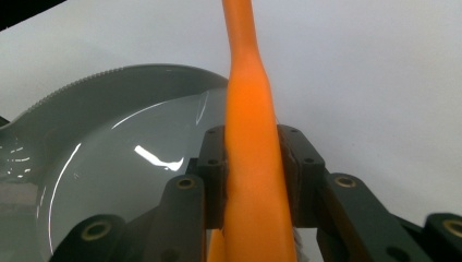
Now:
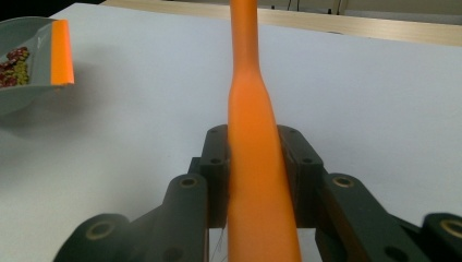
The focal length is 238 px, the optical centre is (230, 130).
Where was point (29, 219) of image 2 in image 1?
hidden
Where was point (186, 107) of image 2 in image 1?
[360, 83]
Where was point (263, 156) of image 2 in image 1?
moved
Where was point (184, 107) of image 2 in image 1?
[357, 82]
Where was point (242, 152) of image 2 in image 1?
moved
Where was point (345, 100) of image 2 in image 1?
out of view
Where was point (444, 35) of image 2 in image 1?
out of view
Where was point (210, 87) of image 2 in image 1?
[386, 60]
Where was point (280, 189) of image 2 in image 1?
moved
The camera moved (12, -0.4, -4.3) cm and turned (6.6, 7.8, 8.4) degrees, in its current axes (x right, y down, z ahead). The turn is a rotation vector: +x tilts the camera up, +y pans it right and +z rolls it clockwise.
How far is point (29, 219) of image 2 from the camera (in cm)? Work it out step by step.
Same point in image 1: hidden, so can't triangulate
Depth: about 18.5 cm
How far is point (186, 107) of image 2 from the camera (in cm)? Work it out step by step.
Same point in image 1: (360, 83)
Lens distortion: small
Without the rotation = (360, 83) rotated by (-6.6, -7.8, -8.4) degrees = (313, 98)
Parallax in x = 313 - 186 = 127 px
Pixels from centre = 313 - 230 = 83 px
Depth = (focal length * move right - pixels from centre * move ahead) / parallax = (238 * 12 - 83 * (-4.3)) / 127 = (2856 - (-356.9)) / 127 = 3212.9 / 127 = 25.3 cm
